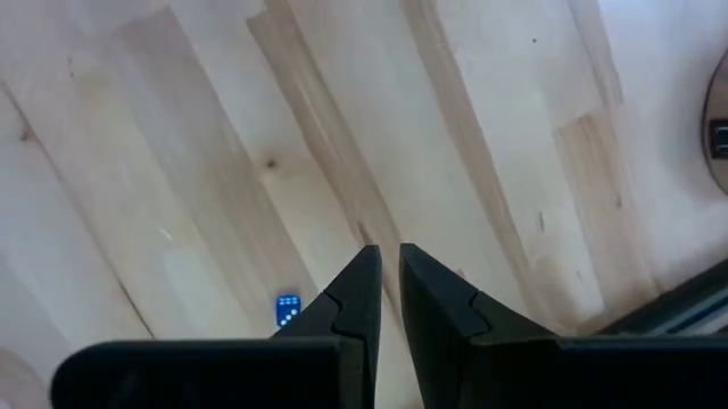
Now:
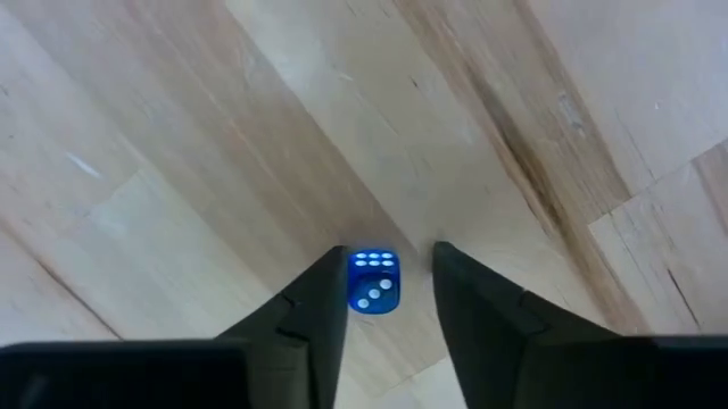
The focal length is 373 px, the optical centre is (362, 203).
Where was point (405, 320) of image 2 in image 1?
hidden
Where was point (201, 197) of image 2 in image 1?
[224, 260]
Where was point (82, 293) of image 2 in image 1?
[136, 302]
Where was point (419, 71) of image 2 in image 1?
[337, 222]
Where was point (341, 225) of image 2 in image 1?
[290, 284]
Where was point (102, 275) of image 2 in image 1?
[153, 293]
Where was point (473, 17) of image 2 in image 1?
[362, 206]
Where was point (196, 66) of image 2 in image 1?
[240, 202]
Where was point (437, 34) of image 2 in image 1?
[347, 210]
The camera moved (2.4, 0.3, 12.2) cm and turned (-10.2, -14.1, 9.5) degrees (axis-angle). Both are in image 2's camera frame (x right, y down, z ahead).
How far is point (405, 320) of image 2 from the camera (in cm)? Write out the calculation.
Match in image 1: hidden, so can't triangulate
Depth by eye ≈ 11.5 cm
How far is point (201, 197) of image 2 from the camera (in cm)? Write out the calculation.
Match in image 1: (224, 260)
Lens distortion: small
Without the rotation = (224, 260) rotated by (10.2, 14.1, -9.5) degrees = (328, 205)
Parallax in x = 328 − 201 = 127 px
Pixels from centre = 328 − 362 = -34 px
Depth = (focal length × move right − pixels from centre × move ahead) / parallax = (373 × 2.4 − (-34) × 12.2) / 127 = (895.2 − (-414.8)) / 127 = 1310 / 127 = 10.3 cm
